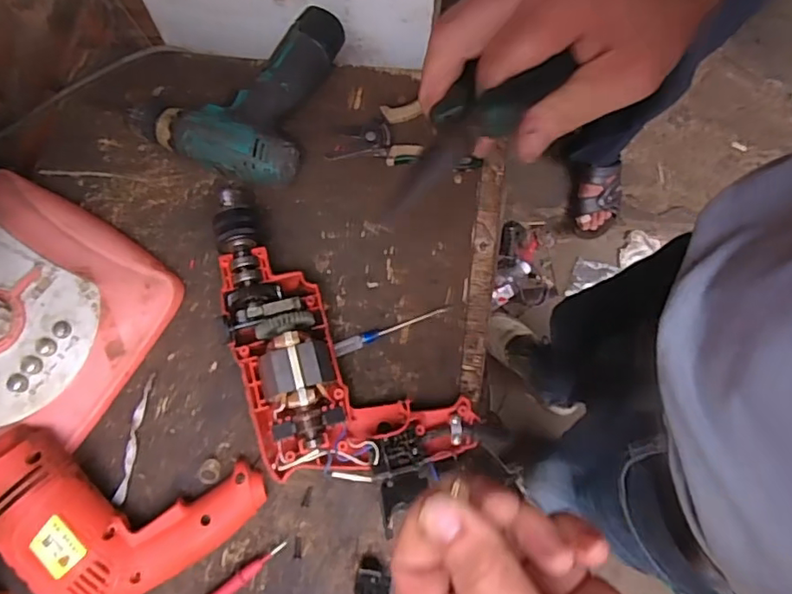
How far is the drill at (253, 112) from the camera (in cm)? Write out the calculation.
Opposite edges: (144, 136), (339, 21)
True size: about 23.7 cm
Apparent size = sqrt((339 - 144)^2 + (136 - 21)^2) = 226 px
Focal length: about 560 px
Distance from the camera = focal length * true size / apparent size = 560 * 23.7 / 226 = 58.7 cm
